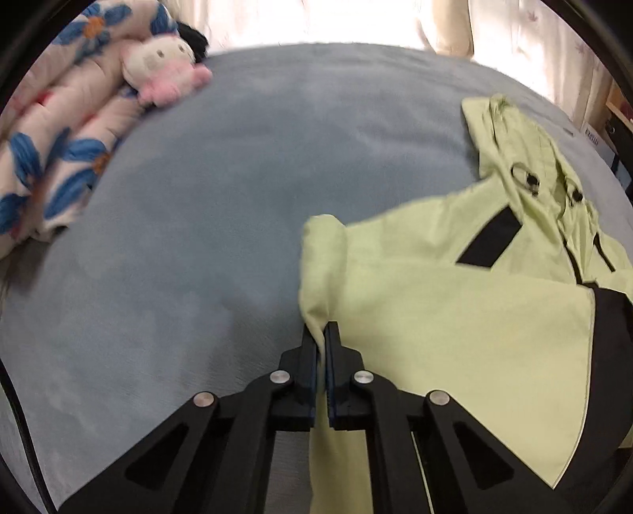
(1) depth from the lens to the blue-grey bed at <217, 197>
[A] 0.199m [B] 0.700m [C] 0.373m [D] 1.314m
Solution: A
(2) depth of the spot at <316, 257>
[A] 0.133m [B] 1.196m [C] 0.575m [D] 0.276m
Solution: A
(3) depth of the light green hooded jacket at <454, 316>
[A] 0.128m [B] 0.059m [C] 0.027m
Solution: A
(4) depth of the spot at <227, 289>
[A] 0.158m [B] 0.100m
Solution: A
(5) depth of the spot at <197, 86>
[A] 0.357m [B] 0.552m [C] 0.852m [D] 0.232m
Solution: A
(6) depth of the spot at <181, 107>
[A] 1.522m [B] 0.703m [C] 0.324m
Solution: C
